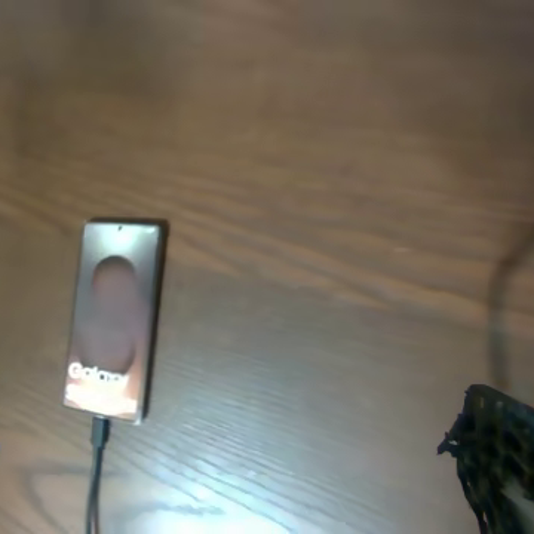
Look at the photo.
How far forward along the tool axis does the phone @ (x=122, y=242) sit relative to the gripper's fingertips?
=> 307mm in the pointing direction.
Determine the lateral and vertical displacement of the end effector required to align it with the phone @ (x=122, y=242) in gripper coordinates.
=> Move 67mm to the left and 81mm down.
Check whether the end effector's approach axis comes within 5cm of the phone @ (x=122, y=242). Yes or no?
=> no
